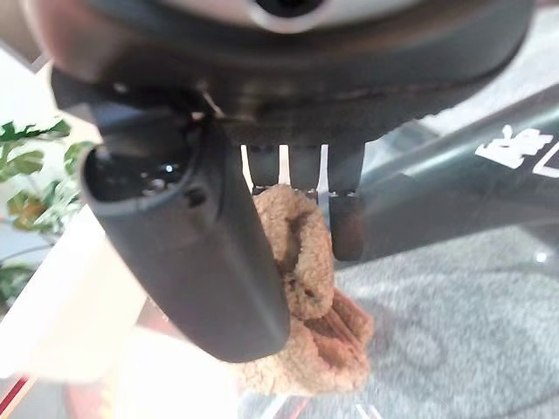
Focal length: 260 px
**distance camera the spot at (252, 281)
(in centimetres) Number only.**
6.1

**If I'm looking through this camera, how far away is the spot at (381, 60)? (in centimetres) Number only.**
4.5

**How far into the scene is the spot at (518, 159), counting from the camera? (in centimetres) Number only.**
13.1

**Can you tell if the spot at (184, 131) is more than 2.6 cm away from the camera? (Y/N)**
Y

